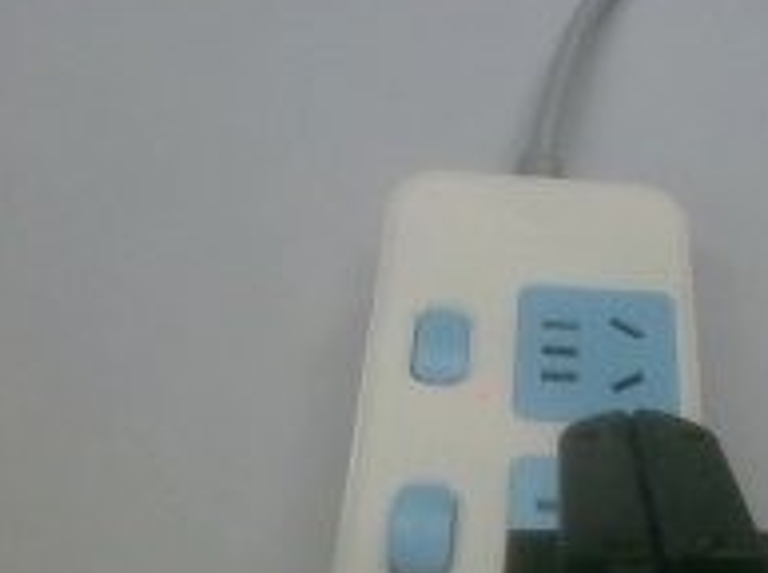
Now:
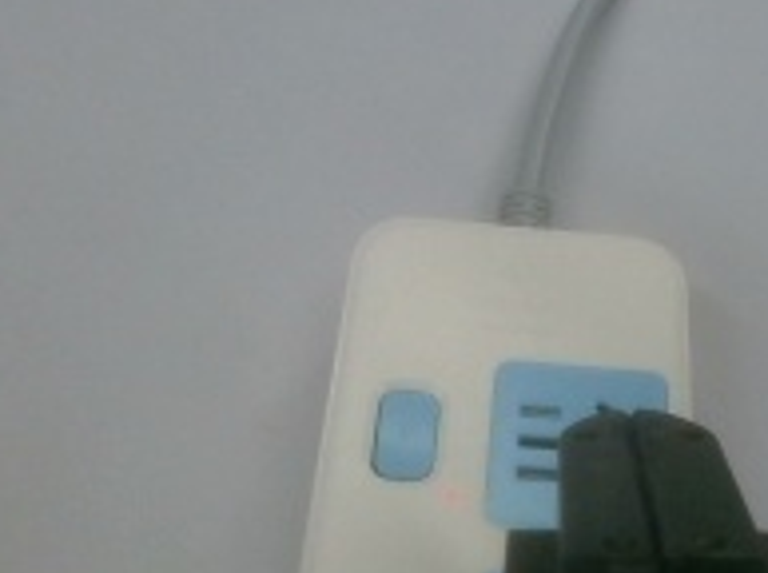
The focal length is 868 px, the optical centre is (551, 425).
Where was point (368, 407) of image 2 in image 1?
[406, 323]
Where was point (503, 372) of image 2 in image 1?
[527, 294]
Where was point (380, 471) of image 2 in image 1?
[419, 376]
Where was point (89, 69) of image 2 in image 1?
[144, 70]
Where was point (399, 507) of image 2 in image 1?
[437, 405]
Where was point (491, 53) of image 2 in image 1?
[503, 51]
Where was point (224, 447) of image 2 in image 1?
[272, 382]
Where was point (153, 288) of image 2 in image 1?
[205, 250]
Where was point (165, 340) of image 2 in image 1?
[216, 293]
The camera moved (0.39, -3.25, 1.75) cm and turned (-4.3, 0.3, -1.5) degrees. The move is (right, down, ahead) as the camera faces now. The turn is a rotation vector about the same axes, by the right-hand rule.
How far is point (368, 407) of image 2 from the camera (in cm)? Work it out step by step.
Match in image 1: (406, 323)
Lens distortion: small
With the camera's turn undone = (406, 323) rotated by (4.3, -0.3, 1.5) degrees = (403, 252)
Shift in y = 252 - 407 = -155 px
Pixels from centre = 252 - 425 = -173 px
Depth = (focal length · move down - pixels from centre · move ahead) / shift = (868 · (-3.25) - (-173) · 1.75) / (-155) = (-2821 - (-302.75)) / (-155) = -2518.25 / (-155) = 16.2 cm
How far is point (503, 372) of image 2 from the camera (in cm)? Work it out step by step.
Match in image 1: (527, 294)
Lens distortion: small
With the camera's turn undone = (527, 294) rotated by (4.3, -0.3, 1.5) degrees = (526, 226)
Shift in y = 226 - 372 = -146 px
Pixels from centre = 226 - 425 = -199 px
Depth = (focal length · move down - pixels from centre · move ahead) / shift = (868 · (-3.25) - (-199) · 1.75) / (-146) = (-2821 - (-348.25)) / (-146) = -2472.75 / (-146) = 16.9 cm
